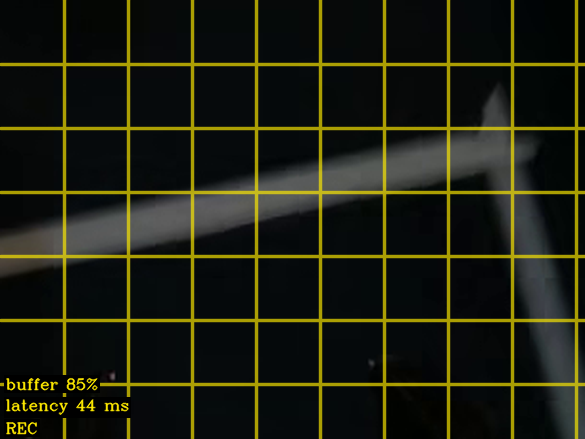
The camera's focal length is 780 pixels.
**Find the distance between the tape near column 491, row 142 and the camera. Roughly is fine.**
64 cm

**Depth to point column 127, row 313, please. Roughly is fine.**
57 cm

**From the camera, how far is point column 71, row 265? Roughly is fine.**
57 cm

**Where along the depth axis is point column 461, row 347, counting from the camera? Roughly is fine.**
60 cm

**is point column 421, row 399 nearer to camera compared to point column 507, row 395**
Yes

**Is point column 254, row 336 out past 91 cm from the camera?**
No

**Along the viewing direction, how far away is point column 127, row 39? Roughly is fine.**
62 cm

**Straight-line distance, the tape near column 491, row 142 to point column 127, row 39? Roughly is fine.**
30 cm

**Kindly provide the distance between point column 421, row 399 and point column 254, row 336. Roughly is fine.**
49 cm

